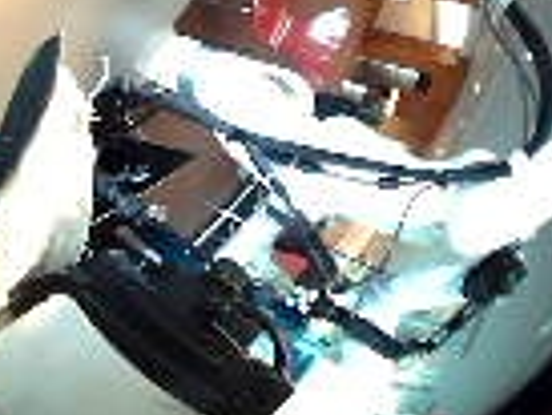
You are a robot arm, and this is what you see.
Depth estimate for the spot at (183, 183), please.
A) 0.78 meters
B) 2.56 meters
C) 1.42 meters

B) 2.56 meters

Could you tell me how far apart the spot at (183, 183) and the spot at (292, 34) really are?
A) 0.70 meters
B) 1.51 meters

B) 1.51 meters

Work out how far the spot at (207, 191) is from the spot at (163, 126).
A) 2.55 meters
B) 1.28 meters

B) 1.28 meters

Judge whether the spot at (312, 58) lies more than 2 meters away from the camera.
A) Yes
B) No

B) No

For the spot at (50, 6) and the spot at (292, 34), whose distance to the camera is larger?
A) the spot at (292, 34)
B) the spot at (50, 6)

A) the spot at (292, 34)

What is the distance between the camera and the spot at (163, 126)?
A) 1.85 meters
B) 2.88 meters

A) 1.85 meters

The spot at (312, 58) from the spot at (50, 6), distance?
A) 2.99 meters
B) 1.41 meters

B) 1.41 meters

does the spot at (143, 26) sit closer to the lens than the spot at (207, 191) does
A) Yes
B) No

A) Yes

